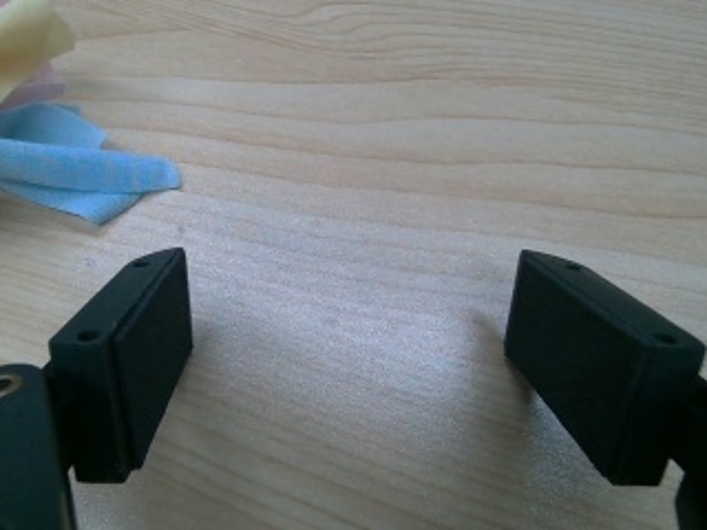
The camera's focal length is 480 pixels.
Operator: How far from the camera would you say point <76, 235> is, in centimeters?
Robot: 11.0 cm.
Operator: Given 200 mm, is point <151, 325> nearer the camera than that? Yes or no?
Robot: Yes.
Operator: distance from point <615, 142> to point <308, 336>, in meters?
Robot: 0.101 m.
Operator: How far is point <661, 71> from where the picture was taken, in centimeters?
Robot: 15.3 cm.
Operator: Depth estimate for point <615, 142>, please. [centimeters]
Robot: 13.8 cm.
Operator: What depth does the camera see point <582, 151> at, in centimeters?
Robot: 13.5 cm.
